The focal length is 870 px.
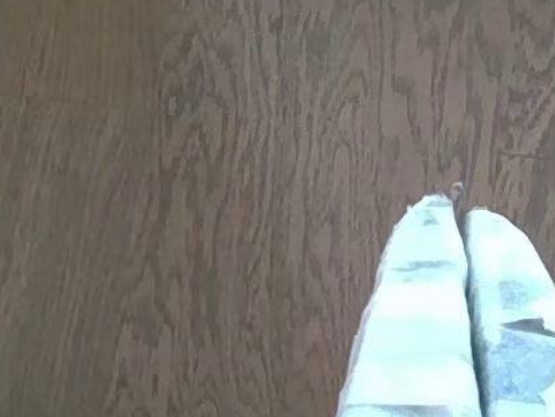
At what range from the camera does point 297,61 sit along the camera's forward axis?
2.302 ft

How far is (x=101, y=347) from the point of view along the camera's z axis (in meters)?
0.673

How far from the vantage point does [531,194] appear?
65.6 centimetres

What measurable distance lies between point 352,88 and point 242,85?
3.44 inches

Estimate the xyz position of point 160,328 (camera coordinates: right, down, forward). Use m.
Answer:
(-0.088, 0.093, 0.670)

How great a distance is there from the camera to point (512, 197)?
2.149 feet

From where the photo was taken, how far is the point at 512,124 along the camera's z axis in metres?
0.669

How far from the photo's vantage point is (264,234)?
0.676 metres

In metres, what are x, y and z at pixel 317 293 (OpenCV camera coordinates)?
(0.032, 0.066, 0.661)

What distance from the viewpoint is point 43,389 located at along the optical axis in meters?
0.671

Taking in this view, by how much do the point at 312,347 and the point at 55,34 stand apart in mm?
326

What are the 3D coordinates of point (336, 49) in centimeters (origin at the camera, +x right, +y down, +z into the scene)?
(4.9, -12.5, 69.9)

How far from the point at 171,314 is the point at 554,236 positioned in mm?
299

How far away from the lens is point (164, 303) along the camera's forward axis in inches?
26.54

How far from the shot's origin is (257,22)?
0.713m

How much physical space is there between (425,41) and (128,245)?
11.14 inches

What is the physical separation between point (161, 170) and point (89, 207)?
0.063 meters
